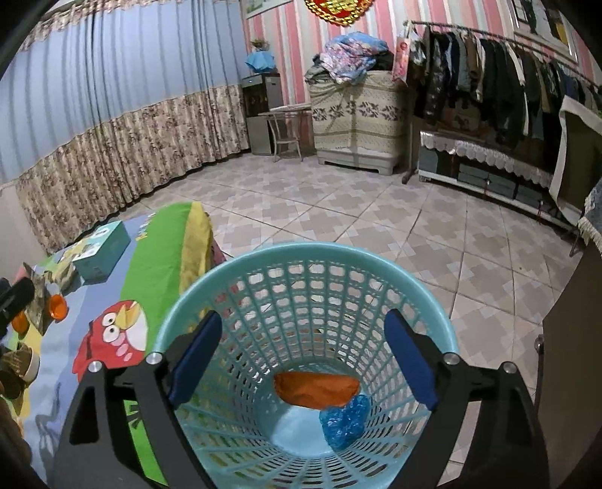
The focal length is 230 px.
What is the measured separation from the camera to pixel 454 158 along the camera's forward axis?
136.4 centimetres

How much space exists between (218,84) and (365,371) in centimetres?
301.3

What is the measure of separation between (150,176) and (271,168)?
133.7cm

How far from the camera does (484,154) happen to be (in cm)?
117.4

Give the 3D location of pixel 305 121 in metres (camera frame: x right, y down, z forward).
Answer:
(0.046, -1.363, 2.263)

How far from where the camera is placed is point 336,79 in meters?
1.417

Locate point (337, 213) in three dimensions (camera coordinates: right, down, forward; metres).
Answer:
(0.205, -0.188, 1.311)

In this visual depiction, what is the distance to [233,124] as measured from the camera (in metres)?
2.525

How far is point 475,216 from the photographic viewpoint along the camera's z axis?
1.169 meters

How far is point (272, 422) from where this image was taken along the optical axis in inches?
11.16

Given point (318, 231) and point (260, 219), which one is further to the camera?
point (260, 219)

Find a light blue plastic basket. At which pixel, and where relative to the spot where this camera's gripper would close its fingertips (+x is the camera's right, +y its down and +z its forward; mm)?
(309, 263), offset (7, -18, 128)

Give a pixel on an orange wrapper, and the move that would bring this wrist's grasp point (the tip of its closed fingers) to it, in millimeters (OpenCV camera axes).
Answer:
[316, 389], offset (22, 186, 183)

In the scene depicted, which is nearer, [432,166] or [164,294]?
[164,294]

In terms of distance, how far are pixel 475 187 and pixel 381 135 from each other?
0.835 meters

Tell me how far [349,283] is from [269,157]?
8.279 ft

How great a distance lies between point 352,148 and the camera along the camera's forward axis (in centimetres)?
178.9

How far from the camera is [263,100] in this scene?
2.271 metres
